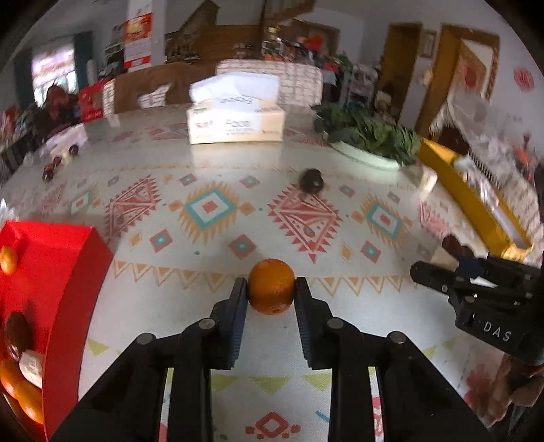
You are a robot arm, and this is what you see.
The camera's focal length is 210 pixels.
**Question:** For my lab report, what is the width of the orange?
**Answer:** 24 mm

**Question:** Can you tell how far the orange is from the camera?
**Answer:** 104 mm

